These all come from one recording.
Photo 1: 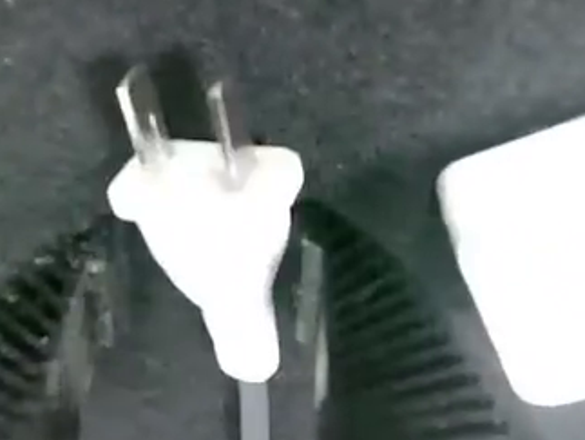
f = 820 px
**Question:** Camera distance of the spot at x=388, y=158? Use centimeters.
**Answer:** 11.9 cm

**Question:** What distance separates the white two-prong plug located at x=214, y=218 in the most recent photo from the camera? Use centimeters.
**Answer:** 11.3 cm

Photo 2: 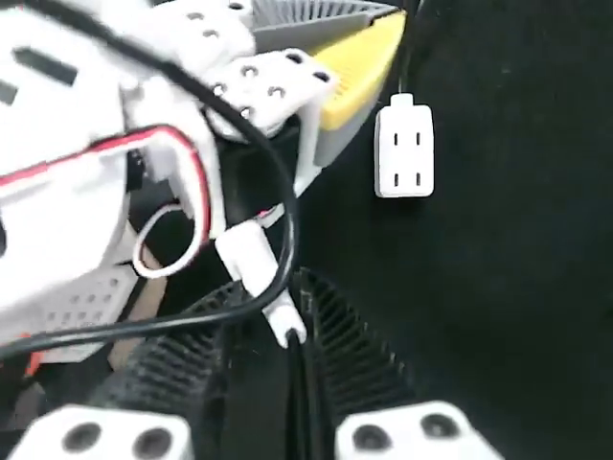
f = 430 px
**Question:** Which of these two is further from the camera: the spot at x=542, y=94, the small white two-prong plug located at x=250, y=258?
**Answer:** the spot at x=542, y=94

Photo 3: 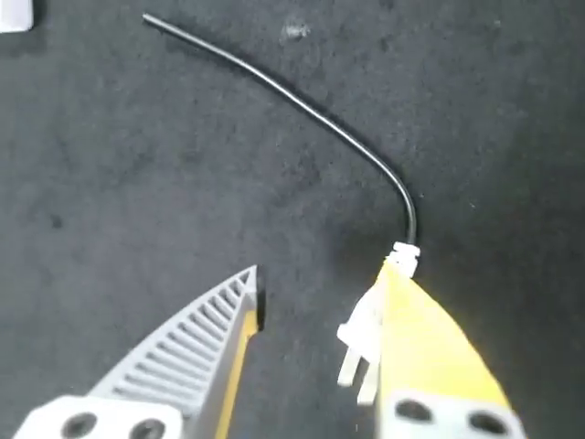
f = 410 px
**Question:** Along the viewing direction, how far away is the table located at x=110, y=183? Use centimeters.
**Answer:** 17.0 cm

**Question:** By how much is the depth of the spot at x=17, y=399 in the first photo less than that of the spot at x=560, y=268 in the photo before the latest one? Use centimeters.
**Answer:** 16.1 cm

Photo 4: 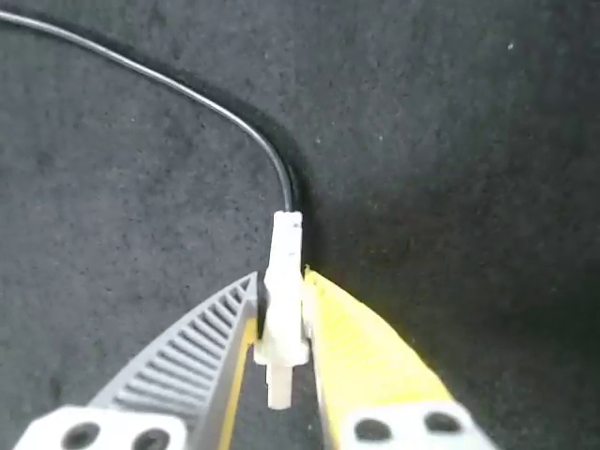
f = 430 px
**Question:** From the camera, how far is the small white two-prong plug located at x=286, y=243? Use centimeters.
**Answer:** 12.0 cm

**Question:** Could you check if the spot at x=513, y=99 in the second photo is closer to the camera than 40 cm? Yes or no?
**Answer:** yes

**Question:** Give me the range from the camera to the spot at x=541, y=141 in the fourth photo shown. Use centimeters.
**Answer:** 10.9 cm

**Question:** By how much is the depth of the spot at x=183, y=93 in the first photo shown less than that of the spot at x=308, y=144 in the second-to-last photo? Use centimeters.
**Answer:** 4.1 cm

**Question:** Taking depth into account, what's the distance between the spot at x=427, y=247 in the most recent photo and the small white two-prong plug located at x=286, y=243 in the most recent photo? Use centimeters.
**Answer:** 4.0 cm

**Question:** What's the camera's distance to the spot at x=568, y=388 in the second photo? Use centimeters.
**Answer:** 25.8 cm

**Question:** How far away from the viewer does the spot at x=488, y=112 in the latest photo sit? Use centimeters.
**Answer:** 11.0 cm

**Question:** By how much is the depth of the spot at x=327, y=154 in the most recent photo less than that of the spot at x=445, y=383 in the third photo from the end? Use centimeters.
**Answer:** 14.0 cm

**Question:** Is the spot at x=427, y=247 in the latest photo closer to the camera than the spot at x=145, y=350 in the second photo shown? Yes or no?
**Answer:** no

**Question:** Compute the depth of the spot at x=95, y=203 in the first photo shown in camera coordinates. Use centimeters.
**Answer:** 12.1 cm

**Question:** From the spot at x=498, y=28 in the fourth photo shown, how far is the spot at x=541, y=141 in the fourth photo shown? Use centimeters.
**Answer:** 3.0 cm

